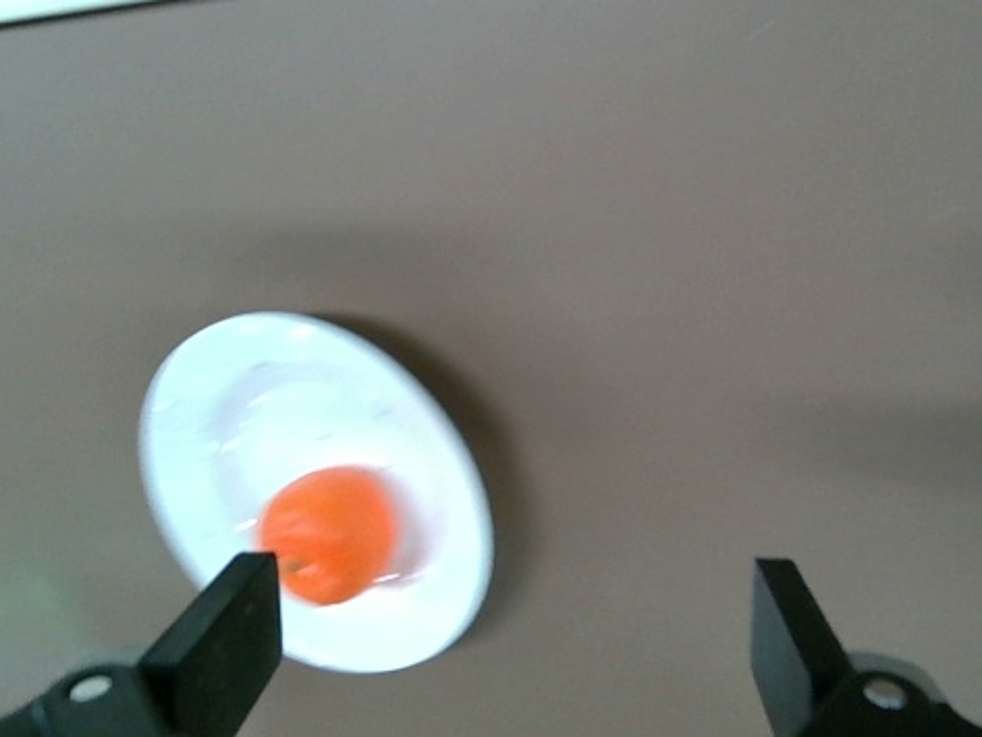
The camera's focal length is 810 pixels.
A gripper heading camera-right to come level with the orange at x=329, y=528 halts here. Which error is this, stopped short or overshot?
overshot
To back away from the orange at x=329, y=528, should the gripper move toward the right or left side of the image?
right
